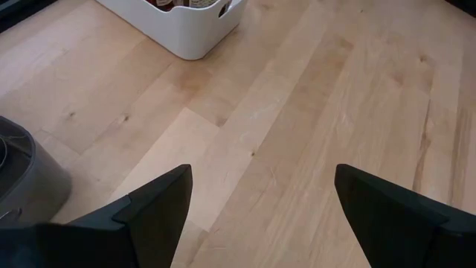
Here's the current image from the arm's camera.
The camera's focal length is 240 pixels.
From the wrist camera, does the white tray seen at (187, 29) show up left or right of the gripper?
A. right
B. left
B
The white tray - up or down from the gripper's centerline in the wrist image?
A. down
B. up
B
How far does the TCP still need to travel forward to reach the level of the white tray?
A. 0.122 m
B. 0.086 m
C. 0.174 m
C
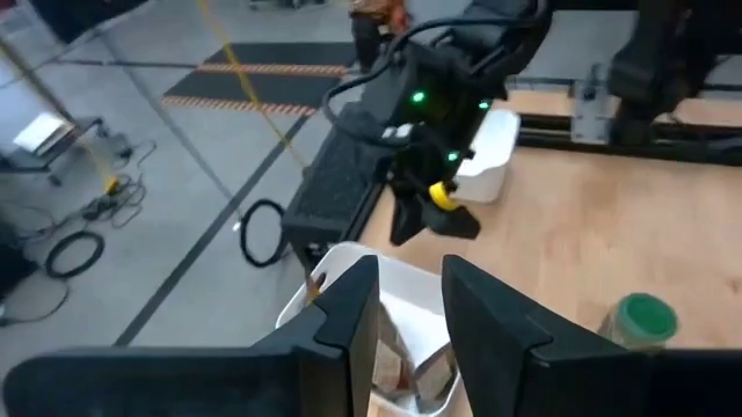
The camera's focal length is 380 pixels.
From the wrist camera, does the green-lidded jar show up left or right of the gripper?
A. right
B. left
A
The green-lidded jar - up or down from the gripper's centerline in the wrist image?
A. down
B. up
A
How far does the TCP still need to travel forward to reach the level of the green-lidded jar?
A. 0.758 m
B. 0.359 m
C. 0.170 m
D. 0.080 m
C
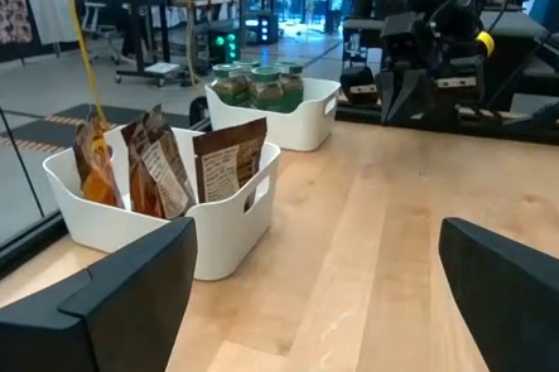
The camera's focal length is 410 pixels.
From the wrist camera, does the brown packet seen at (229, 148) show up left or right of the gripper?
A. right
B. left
B
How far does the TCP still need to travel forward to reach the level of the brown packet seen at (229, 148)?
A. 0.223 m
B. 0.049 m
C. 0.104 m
A
